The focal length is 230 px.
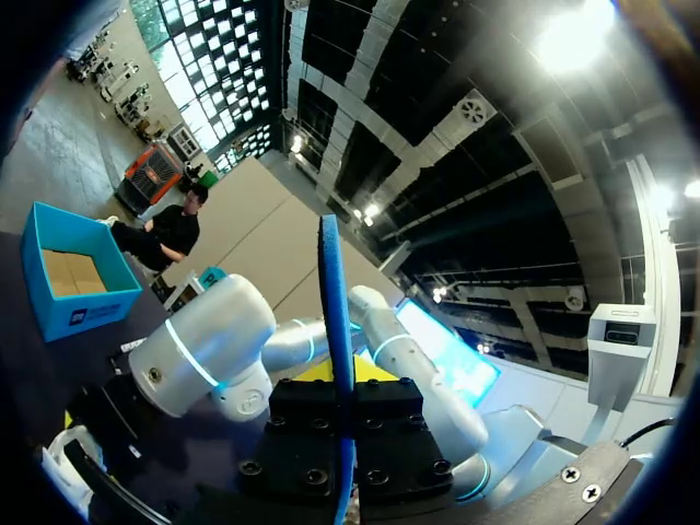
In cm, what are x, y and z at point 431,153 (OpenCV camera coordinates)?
(177.6, -243.5, 426.5)

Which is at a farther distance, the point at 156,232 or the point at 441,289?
the point at 441,289

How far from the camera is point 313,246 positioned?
225.8 centimetres

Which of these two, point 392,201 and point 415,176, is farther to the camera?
point 392,201

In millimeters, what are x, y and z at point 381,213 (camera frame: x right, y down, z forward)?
(1061, -1736, 7208)

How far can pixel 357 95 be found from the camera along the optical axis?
165.79 inches

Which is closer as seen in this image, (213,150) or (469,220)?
(469,220)

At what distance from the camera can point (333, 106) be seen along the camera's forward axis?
4963mm

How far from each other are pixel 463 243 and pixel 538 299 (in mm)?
2643

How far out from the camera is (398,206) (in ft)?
21.30

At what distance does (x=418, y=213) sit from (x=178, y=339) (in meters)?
6.48

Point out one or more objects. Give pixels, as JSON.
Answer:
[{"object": "insole", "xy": [334, 317]}]

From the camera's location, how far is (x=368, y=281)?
2.15 m

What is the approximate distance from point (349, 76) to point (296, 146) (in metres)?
3.83

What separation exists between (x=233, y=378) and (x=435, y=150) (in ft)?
16.66

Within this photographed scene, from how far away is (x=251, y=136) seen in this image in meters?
6.57

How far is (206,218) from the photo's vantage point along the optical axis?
6.975ft

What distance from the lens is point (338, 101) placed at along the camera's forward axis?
4.65m
